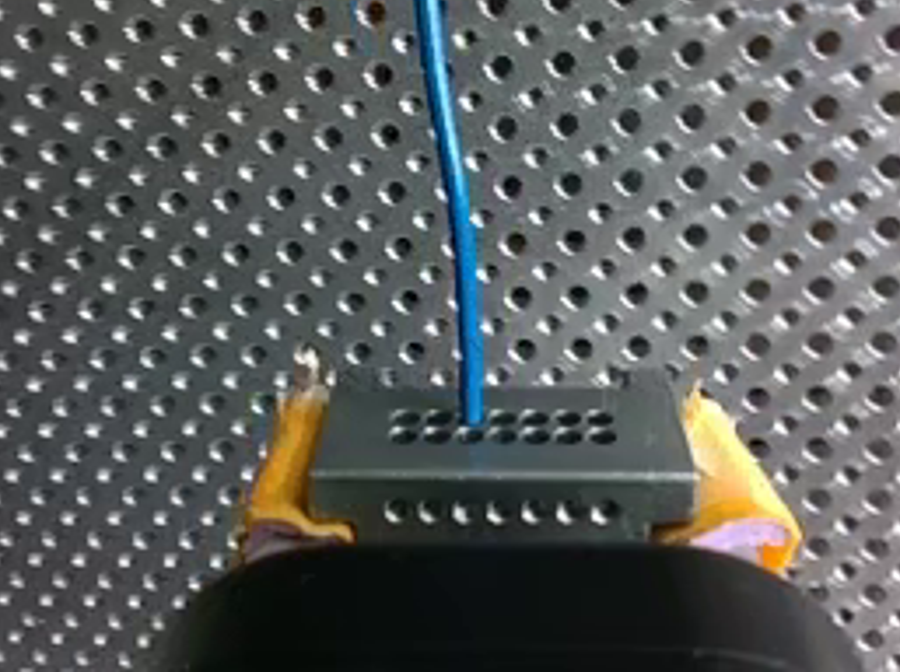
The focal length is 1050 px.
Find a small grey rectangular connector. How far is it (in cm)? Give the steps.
Location: (572, 467)
Edges: (316, 460), (691, 455)
Size in the image = √((691 − 316)² + (460 − 455)²) = 375 px
True size ≈ 4.0 cm
Depth = focal length × true size ÷ size in the image = 1050 × 4.0 ÷ 375 = 11.2 cm
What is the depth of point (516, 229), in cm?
35.6
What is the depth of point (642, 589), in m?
0.081
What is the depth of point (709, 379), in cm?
36.5
